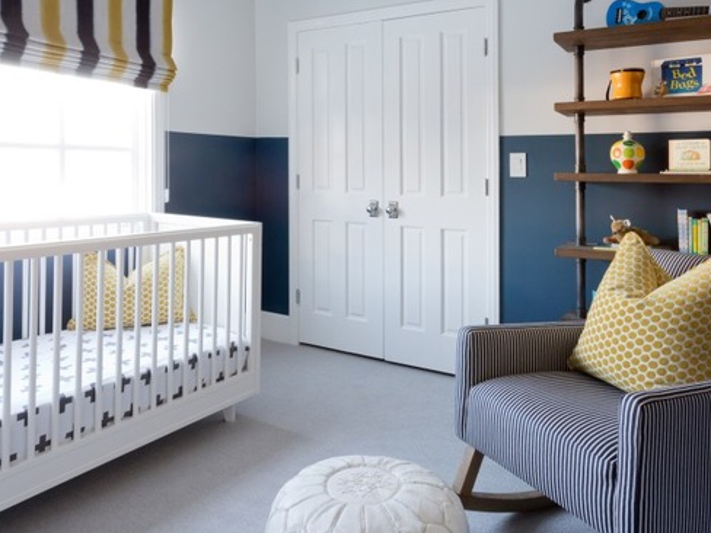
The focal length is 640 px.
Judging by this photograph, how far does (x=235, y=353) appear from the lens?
2.71m

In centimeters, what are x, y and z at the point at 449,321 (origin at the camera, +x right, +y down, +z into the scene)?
(50, 29, 351)

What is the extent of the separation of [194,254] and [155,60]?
3.24 ft

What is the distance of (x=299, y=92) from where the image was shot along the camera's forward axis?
3.82 metres

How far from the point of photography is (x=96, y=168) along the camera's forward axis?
303 centimetres

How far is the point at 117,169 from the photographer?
314cm

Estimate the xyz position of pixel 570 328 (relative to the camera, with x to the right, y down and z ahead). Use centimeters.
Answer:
(71, 20, 217)

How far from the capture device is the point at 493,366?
2.03 m

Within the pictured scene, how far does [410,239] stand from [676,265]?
1655 millimetres

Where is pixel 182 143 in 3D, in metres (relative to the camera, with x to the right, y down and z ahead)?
(-0.95, -0.68, 3.45)

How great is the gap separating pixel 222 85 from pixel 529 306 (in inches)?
83.6

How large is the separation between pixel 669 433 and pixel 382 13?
108 inches

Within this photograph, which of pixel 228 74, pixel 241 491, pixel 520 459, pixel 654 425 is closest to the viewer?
pixel 654 425

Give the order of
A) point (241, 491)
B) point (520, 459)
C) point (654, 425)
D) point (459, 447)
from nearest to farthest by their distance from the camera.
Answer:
1. point (654, 425)
2. point (520, 459)
3. point (241, 491)
4. point (459, 447)

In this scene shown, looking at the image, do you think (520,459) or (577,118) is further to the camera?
(577,118)

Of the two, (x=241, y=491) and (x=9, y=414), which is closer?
(x=9, y=414)

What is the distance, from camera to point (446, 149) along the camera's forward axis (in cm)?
341

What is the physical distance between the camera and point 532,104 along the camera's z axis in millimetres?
3161

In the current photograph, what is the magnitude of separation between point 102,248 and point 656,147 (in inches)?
93.4

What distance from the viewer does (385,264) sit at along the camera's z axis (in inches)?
145

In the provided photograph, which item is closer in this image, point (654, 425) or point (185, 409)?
point (654, 425)

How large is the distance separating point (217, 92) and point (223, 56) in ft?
0.74

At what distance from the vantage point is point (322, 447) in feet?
8.37
